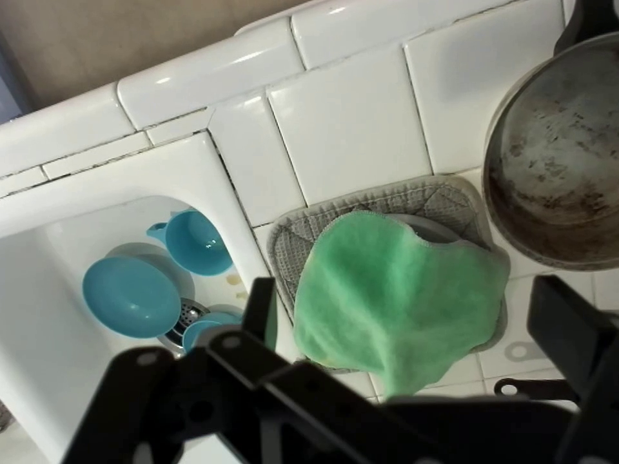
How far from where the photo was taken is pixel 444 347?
409 millimetres

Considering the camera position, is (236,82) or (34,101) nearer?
(236,82)

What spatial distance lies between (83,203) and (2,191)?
0.08 metres

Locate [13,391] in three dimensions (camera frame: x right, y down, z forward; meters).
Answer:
(-0.394, 0.213, 0.636)

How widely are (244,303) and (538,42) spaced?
20.15 inches

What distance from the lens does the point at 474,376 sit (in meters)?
0.47

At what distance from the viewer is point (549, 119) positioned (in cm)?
35.3

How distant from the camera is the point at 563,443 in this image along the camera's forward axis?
0.242 feet

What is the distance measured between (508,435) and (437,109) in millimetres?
315

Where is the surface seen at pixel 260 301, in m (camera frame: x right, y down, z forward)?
(-0.014, 0.020, 0.137)

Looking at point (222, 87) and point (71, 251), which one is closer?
point (222, 87)

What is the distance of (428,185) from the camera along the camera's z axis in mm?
382

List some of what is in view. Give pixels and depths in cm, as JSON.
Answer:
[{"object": "green cloth", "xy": [394, 292], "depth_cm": 37.3}]

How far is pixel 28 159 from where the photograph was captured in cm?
42.9

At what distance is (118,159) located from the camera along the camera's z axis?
1.373 ft

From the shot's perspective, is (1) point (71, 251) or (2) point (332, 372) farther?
(1) point (71, 251)

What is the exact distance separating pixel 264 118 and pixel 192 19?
39.70 inches

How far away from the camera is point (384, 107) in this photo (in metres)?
0.37
